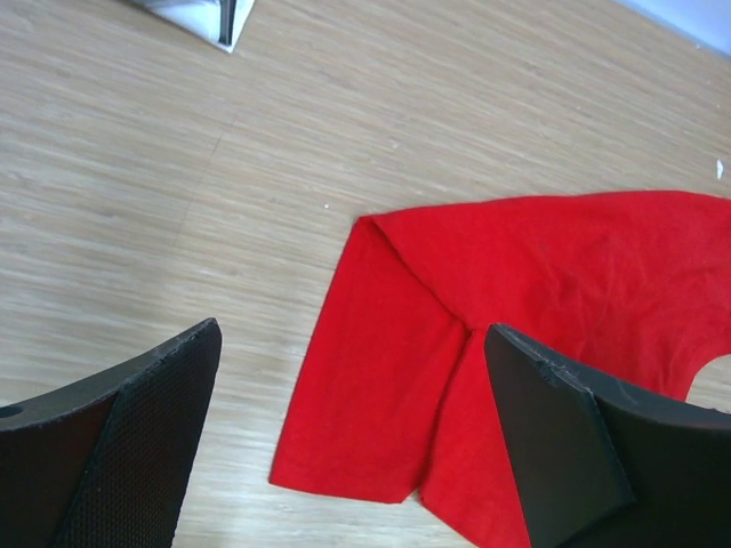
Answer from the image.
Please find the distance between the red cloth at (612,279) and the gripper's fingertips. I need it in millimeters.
around 439mm
